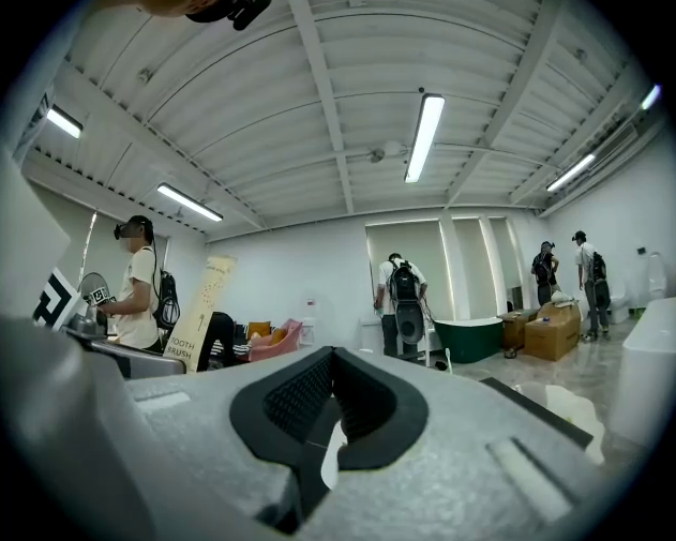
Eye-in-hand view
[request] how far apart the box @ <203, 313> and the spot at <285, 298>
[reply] 3.03 m or so.
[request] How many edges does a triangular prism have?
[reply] Nine edges
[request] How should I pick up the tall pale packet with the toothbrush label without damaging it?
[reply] Grip it gently by its sides so the packaging doesn't bend or crush.
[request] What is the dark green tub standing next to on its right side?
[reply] It is standing next to brown cardboard boxes.
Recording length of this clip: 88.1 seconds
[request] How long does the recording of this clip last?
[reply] The recording lasts 88.1 seconds.
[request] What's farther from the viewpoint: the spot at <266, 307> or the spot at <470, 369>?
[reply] The spot at <266, 307> is more distant.
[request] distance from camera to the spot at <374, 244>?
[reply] 3.05 m, roughly.
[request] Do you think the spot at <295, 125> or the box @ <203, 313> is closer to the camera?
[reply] The box @ <203, 313> is closest.
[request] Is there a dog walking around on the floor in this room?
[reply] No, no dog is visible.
